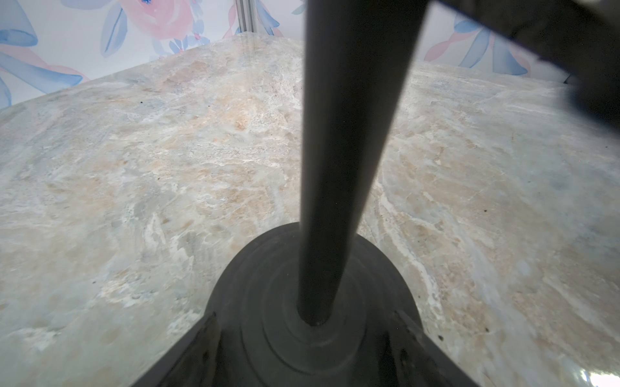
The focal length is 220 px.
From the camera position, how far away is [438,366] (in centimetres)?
6.4

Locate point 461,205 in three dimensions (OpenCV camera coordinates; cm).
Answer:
(13.0, 0.7, 18.0)

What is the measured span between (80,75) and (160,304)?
0.448m

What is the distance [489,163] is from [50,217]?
387mm

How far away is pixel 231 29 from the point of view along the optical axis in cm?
58.5

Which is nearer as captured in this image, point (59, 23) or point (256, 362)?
point (256, 362)

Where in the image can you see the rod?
(339, 167)

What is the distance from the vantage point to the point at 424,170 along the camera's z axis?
0.210 m

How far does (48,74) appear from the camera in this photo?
33.0 centimetres

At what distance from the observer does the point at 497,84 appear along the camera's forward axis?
0.362m

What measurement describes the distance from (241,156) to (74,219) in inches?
5.32

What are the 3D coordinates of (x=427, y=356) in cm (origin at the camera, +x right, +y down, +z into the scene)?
(3.8, 4.7, 6.8)

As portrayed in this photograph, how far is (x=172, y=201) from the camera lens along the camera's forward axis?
178 millimetres

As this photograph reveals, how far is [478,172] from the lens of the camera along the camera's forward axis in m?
0.209

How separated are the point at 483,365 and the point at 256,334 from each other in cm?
11.4

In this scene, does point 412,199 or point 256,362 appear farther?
point 412,199

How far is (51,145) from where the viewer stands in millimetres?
227

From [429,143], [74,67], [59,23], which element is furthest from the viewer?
[74,67]
